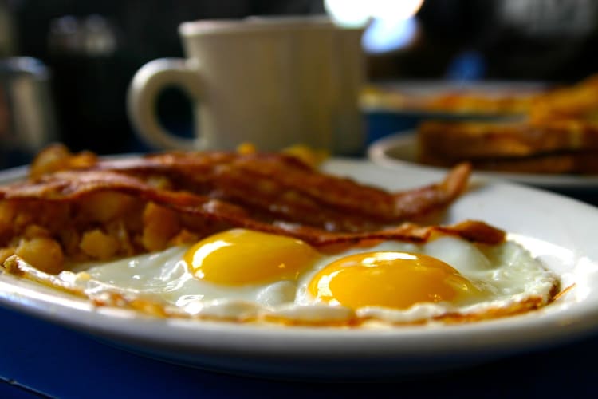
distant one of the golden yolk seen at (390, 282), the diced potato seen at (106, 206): diced potato
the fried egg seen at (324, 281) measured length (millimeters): 133
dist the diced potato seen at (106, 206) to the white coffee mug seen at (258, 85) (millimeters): 156
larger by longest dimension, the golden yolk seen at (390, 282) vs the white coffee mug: white coffee mug
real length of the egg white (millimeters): 131
